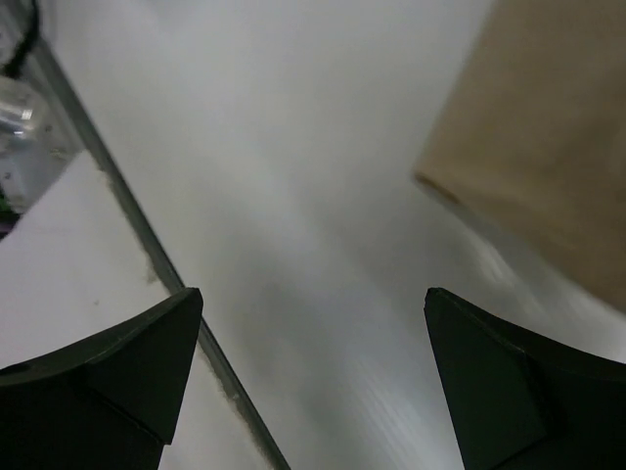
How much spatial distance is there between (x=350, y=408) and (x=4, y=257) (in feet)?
1.046

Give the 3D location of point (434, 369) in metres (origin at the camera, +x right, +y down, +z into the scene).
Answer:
(0.063, 0.071, 0.210)

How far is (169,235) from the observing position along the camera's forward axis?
0.909 ft

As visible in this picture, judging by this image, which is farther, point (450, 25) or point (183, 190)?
point (183, 190)

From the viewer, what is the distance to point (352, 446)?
0.728 ft

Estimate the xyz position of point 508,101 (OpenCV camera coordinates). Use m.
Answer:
(0.092, -0.068, 0.186)

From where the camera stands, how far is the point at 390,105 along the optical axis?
22.8 cm

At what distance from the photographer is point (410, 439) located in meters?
0.211

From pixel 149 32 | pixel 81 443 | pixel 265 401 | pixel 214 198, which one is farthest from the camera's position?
pixel 149 32

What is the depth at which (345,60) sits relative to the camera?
23.9 centimetres

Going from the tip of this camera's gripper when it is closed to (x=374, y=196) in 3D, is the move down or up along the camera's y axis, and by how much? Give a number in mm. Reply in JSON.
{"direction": "up", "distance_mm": 47}

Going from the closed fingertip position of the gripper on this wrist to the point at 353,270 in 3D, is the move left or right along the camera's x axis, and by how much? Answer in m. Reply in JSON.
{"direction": "right", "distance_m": 0.023}

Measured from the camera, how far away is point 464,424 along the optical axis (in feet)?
0.366

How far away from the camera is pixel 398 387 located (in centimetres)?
21.5

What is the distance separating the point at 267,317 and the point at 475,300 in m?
0.125

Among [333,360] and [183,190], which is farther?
[183,190]

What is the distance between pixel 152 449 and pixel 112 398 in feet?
0.096

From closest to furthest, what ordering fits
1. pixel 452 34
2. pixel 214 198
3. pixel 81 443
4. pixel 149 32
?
1. pixel 81 443
2. pixel 452 34
3. pixel 214 198
4. pixel 149 32

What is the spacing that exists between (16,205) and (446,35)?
35.3cm

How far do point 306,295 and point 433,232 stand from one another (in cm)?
8.5

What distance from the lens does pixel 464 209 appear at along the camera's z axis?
21.1 centimetres

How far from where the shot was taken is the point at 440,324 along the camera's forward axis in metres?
0.131

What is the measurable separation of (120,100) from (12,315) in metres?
0.202

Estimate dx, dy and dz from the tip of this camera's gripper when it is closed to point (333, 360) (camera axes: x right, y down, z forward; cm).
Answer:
(1.0, 5.1, 8.1)

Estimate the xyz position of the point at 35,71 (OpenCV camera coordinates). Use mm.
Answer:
(-249, -147, 333)

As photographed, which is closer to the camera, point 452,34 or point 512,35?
point 512,35

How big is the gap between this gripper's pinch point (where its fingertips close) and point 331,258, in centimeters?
8.7
